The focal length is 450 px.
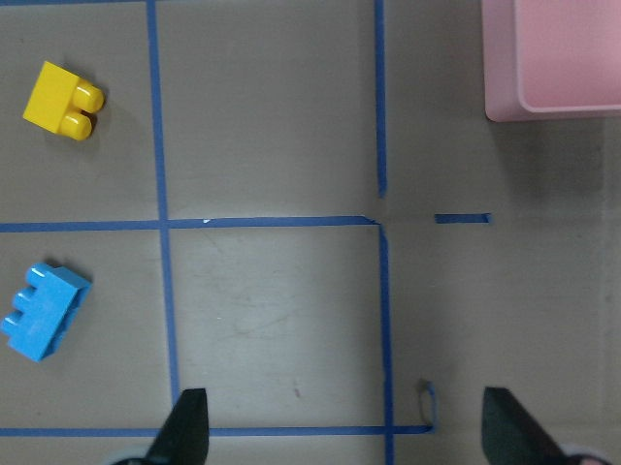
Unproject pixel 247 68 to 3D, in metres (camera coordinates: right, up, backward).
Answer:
(-0.069, 0.177, -0.478)

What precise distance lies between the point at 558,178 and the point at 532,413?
26.3 centimetres

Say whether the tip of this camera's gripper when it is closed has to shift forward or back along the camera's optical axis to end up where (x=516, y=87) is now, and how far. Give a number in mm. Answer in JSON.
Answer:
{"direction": "forward", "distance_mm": 227}

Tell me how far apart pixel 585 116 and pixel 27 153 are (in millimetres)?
585

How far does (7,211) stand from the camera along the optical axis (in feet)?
1.625

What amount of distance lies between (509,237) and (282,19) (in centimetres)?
33.7

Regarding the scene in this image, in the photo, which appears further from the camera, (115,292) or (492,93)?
(115,292)

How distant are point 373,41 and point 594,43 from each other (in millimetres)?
230

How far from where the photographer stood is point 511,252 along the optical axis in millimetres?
491

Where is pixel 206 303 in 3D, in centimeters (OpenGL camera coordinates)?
(-11.9, -7.7, -50.1)

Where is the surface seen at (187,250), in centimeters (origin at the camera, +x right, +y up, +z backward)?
(-13.8, -1.8, -49.6)

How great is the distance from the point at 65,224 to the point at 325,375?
33.4cm

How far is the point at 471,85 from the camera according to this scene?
18.75 inches

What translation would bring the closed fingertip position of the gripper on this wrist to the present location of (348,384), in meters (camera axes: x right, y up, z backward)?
(0.028, -0.111, -0.346)

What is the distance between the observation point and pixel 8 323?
48.0 cm

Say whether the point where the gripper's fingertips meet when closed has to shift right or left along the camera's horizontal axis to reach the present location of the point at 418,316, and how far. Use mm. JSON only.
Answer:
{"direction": "right", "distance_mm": 104}

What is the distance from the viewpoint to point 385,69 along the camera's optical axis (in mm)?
476

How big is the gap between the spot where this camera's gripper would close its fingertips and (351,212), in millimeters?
341

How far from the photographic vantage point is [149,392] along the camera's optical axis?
51.1 cm

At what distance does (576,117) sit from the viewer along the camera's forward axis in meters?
0.455

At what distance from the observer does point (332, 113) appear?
1.578ft

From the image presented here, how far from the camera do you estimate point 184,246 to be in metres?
0.496

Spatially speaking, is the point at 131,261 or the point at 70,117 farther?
the point at 131,261

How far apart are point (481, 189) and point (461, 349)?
0.584ft

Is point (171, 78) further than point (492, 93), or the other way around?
point (171, 78)
